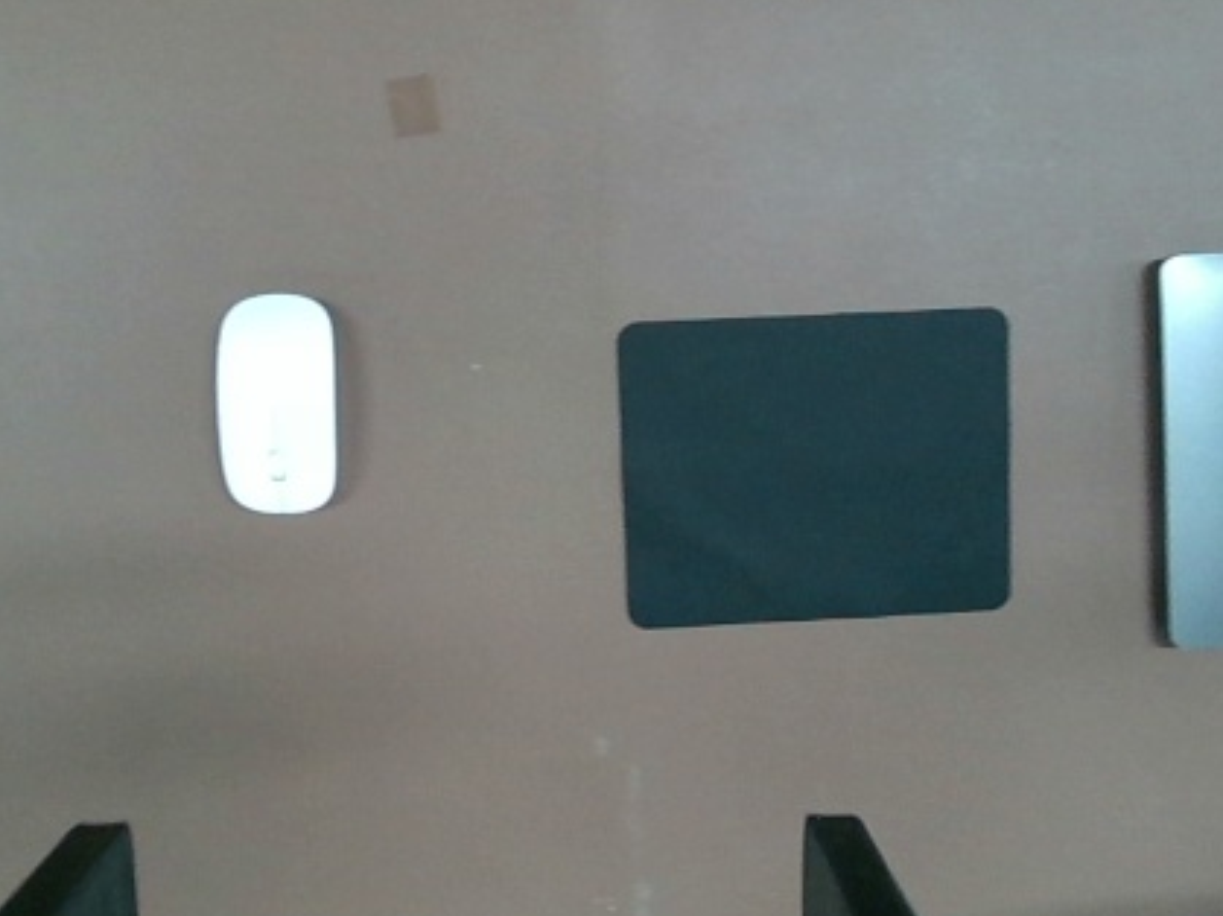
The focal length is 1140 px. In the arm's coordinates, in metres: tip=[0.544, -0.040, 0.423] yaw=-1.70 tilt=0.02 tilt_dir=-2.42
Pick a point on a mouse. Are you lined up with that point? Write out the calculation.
Mouse: at (275, 334)
Going straight down, the gripper lands at: (517, 449)
Error right in the image ≈ -0.123 m
Error up in the image ≈ 0.063 m
Image right, in the arm's axes = (cos(yaw), sin(yaw)) = (cos(-1.70), sin(-1.70)) = (-0.129, -0.992)
Image up, in the arm's axes = (-sin(yaw), cos(yaw)) = (0.992, -0.129)
Move = error right · image right + error up · image up = -0.123 · (-0.129, -0.992) + 0.063 · (0.992, -0.129) = (0.078, 0.114) m
Goal = tip + move = (0.544, -0.040) + (0.078, 0.114) = (0.622, 0.074) m
Length of the move = √(0.078² + 0.114²) = 0.138 m
Lined up (within 0.02 m)? 0.138 ≥ 0.02, so no
